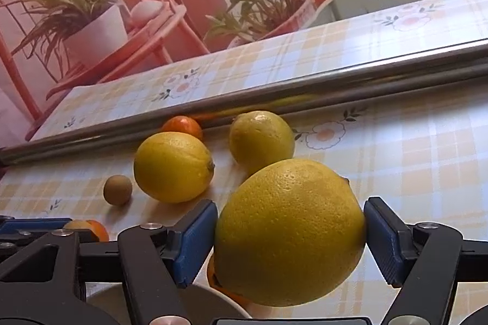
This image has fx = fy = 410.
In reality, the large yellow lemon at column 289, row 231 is 46 mm wide.
